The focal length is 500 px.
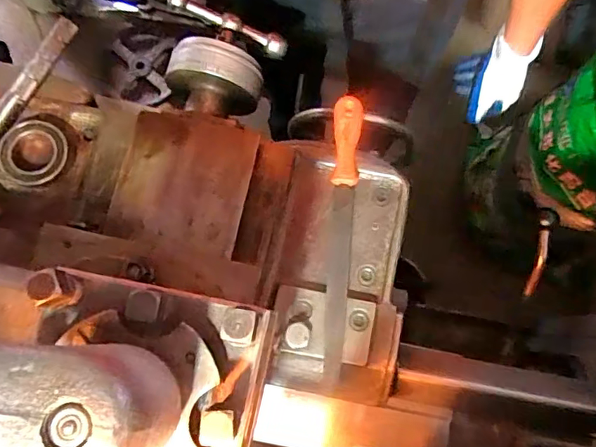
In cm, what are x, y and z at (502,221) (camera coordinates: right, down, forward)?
(49.5, -0.4, 118.6)

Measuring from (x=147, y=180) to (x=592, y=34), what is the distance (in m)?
1.496

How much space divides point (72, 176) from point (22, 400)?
13.75 inches

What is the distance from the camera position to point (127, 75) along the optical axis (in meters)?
1.562

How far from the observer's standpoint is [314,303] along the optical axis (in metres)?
0.492

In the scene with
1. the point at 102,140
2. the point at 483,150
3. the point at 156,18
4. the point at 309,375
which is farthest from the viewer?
the point at 156,18

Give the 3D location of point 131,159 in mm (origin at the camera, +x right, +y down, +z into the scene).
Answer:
(-162, -62, 504)

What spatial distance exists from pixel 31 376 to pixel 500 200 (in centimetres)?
115.5

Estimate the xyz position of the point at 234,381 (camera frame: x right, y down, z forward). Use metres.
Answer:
(-0.037, 0.092, 0.296)

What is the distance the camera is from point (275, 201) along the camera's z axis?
20.06 inches

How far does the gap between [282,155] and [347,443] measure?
300mm

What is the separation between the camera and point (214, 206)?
0.489 metres

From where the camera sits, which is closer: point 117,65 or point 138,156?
point 138,156

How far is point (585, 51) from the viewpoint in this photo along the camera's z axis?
1466mm

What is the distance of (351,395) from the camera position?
47.0cm

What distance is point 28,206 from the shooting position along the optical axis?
1.701 ft

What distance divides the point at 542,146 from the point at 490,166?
0.292 m

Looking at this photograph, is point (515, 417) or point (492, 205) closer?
point (515, 417)

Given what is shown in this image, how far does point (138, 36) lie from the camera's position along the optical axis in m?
1.571

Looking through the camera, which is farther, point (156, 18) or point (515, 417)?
point (156, 18)

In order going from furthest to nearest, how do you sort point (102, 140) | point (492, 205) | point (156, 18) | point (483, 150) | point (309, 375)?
point (156, 18) > point (483, 150) > point (492, 205) > point (102, 140) > point (309, 375)

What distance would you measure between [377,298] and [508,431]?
19.6 centimetres

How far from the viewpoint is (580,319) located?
68.9cm
